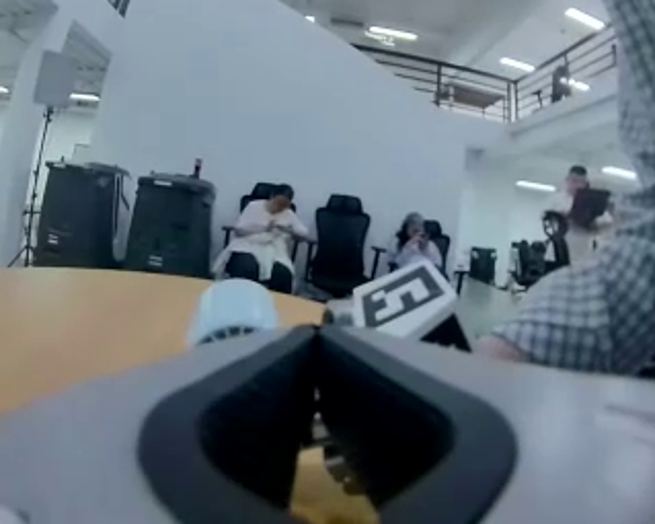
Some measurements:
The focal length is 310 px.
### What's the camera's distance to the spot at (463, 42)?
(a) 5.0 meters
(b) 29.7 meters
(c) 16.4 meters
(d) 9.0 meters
(a) 5.0 meters

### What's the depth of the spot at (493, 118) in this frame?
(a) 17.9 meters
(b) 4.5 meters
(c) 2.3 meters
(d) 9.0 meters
(b) 4.5 meters

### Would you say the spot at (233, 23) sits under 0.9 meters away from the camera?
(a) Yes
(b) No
(b) No

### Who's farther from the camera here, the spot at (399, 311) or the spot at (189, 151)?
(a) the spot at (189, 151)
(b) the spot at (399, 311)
(a) the spot at (189, 151)

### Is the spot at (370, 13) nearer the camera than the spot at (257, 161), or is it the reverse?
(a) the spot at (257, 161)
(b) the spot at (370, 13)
(a) the spot at (257, 161)

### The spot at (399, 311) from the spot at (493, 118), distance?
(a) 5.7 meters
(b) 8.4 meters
(a) 5.7 meters

